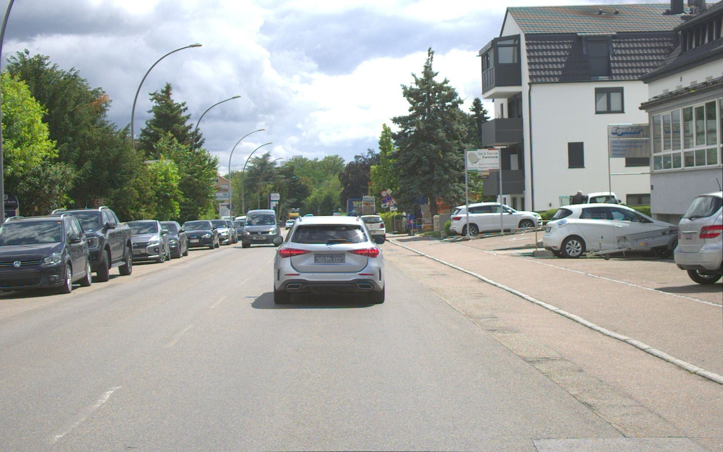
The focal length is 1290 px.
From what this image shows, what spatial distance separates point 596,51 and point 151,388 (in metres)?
59.7

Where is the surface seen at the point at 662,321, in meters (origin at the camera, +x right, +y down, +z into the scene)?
(3.92, 1.29, 16.68)

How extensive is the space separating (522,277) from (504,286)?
1641mm

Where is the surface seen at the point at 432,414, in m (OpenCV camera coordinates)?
(0.55, 1.44, 9.71)

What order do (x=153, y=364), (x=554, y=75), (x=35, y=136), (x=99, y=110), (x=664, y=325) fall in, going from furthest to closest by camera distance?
(x=554, y=75) > (x=99, y=110) > (x=35, y=136) > (x=664, y=325) > (x=153, y=364)

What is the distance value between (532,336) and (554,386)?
423 cm

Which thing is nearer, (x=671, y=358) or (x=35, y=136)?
(x=671, y=358)

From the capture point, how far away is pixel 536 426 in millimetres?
8811

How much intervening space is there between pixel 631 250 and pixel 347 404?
82.1 feet

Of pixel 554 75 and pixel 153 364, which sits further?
pixel 554 75

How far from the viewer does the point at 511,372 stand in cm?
1199

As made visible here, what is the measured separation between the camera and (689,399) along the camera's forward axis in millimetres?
10295

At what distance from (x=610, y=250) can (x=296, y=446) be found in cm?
2685

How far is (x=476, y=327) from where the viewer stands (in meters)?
16.6

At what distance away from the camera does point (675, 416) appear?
9544 millimetres

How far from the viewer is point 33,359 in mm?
13566

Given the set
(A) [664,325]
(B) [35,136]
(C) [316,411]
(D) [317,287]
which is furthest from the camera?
(B) [35,136]

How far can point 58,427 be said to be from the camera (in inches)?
359

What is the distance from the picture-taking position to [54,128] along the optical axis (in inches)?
1638

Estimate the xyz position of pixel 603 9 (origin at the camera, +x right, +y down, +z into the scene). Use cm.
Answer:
(1376, -1184, 7256)

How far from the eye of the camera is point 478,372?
39.5 ft

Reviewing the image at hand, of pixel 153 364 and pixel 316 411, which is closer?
pixel 316 411

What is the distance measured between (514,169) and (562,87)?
9.94 meters
